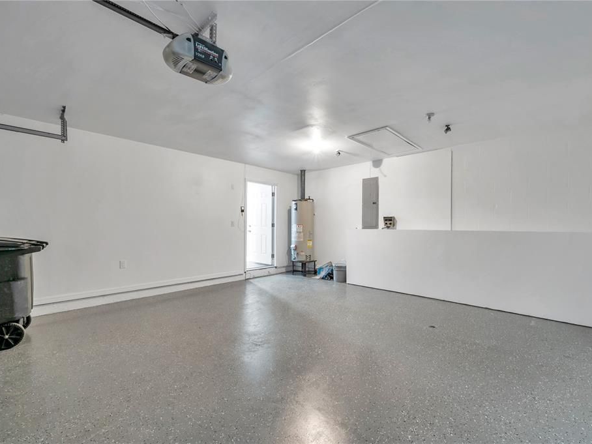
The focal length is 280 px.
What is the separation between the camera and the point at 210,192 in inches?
205

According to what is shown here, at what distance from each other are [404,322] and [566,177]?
2.89 metres

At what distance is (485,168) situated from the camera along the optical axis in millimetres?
4231

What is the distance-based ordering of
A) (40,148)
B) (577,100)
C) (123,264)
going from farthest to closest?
(123,264), (40,148), (577,100)

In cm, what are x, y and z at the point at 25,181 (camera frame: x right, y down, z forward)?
(-324, -48, 334)

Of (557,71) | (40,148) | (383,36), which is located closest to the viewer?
(383,36)

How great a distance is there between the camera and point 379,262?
4945 millimetres

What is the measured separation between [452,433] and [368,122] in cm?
306

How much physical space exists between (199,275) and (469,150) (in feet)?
16.3

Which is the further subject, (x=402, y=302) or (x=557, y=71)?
(x=402, y=302)

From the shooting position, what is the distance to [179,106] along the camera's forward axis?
3.02 meters

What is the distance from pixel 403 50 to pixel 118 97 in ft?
8.78

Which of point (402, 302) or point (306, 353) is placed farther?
point (402, 302)

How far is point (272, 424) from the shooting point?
5.24ft

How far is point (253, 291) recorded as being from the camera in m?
4.74

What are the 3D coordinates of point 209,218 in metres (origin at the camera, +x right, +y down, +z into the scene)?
(-1.60, -0.06, 5.17)

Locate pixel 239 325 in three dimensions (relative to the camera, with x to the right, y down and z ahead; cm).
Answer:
(-63, 117, 313)

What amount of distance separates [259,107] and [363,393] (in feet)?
9.13

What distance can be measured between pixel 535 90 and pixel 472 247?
2172 mm

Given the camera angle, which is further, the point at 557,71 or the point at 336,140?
the point at 336,140

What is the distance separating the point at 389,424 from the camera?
1.60 metres

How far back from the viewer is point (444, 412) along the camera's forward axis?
1.70 meters

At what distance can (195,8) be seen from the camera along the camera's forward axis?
1646 millimetres
